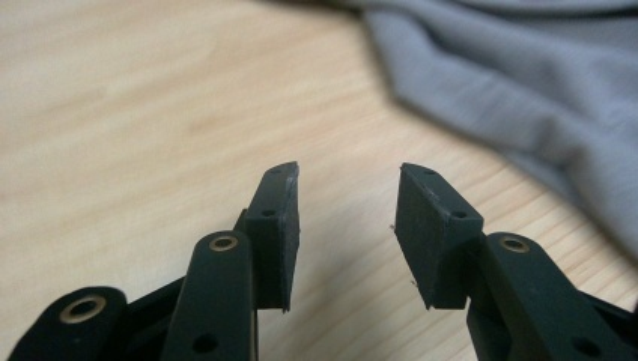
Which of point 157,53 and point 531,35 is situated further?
point 157,53

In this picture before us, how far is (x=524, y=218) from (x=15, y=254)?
8.56 inches

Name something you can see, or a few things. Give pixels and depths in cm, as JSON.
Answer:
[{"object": "cloth", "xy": [519, 98], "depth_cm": 16.4}]

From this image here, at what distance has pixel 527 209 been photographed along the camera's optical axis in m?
0.14

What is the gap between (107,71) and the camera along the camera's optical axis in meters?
0.20

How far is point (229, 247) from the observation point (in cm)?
6.7

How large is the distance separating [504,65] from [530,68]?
0.043ft

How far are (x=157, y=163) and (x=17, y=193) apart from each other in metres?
0.07

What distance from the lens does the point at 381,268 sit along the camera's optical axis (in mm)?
130

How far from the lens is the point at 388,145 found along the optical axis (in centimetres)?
16.4

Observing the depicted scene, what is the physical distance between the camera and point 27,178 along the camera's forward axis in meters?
0.16

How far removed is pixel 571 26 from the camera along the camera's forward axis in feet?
0.71

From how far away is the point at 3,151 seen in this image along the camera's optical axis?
0.17 metres

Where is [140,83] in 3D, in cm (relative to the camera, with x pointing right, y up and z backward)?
(-10.6, 5.8, -19.2)

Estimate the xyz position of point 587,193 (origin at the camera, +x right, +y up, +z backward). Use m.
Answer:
(0.118, -0.005, -0.142)

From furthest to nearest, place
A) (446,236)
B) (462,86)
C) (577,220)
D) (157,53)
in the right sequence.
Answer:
1. (157,53)
2. (462,86)
3. (577,220)
4. (446,236)

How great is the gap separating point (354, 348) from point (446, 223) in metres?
0.07

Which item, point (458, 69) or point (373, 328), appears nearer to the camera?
point (373, 328)
